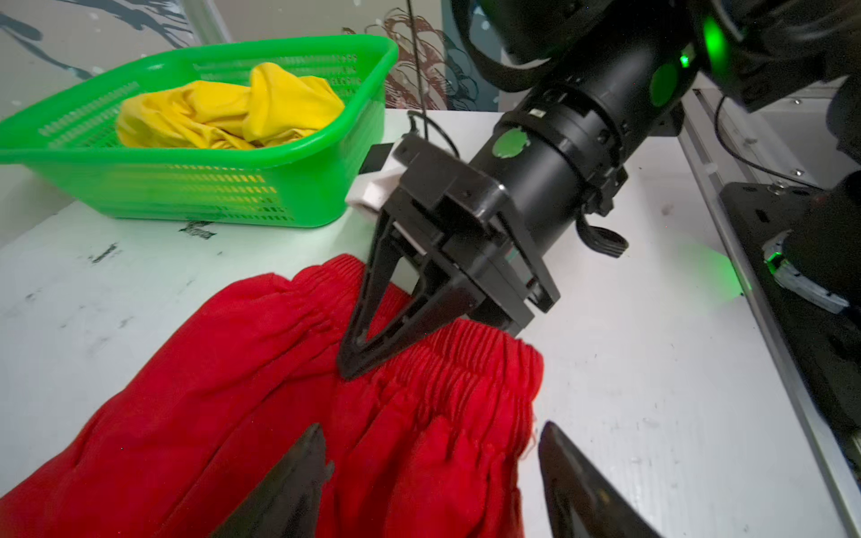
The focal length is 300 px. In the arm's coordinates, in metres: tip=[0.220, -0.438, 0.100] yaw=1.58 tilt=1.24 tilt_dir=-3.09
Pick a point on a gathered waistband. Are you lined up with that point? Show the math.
Gathered waistband: at (466, 368)
Where the gripper would land if lowered straight down: (445, 492)
Offset right in the picture ≈ 0.015 m
Offset up in the picture ≈ 0.033 m
Picture right, in the arm's axes = (cos(yaw), sin(yaw)) = (cos(1.58), sin(1.58)) = (-0.009, 1.000)
Picture up, in the arm's axes = (-sin(yaw), cos(yaw)) = (-1.000, -0.009)
Move = offset right × picture right + offset up × picture up = 0.015 × (-0.009, 1.000) + 0.033 × (-1.000, -0.009) = (-0.033, 0.015) m
Goal = tip + move = (0.220, -0.438) + (-0.033, 0.015) = (0.187, -0.423) m
Length of the move = √((-0.033)² + 0.015²) = 0.036 m
Lined up (within 0.02 m)? 0.036 ≥ 0.02, so no
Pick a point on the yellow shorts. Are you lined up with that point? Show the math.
Yellow shorts: at (224, 111)
Where the gripper would land if lowered straight down: (445, 492)
Offset right in the picture ≈ -0.177 m
Offset up in the picture ≈ 0.248 m
Picture right, in the arm's axes = (cos(yaw), sin(yaw)) = (cos(1.58), sin(1.58)) = (-0.009, 1.000)
Picture up, in the arm's axes = (-sin(yaw), cos(yaw)) = (-1.000, -0.009)
Move = offset right × picture right + offset up × picture up = -0.177 × (-0.009, 1.000) + 0.248 × (-1.000, -0.009) = (-0.246, -0.179) m
Goal = tip + move = (0.220, -0.438) + (-0.246, -0.179) = (-0.026, -0.617) m
Length of the move = √((-0.246)² + (-0.179)²) = 0.304 m
Lined up (within 0.02 m)? 0.304 ≥ 0.02, so no
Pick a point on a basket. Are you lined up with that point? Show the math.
Basket: at (186, 186)
Where the gripper would land if lowered straight down: (445, 492)
Offset right in the picture ≈ -0.213 m
Offset up in the picture ≈ 0.201 m
Picture right, in the arm's axes = (cos(yaw), sin(yaw)) = (cos(1.58), sin(1.58)) = (-0.009, 1.000)
Picture up, in the arm's axes = (-sin(yaw), cos(yaw)) = (-1.000, -0.009)
Move = offset right × picture right + offset up × picture up = -0.213 × (-0.009, 1.000) + 0.201 × (-1.000, -0.009) = (-0.199, -0.215) m
Goal = tip + move = (0.220, -0.438) + (-0.199, -0.215) = (0.021, -0.653) m
Length of the move = √((-0.199)² + (-0.215)²) = 0.293 m
Lined up (within 0.02 m)? 0.293 ≥ 0.02, so no
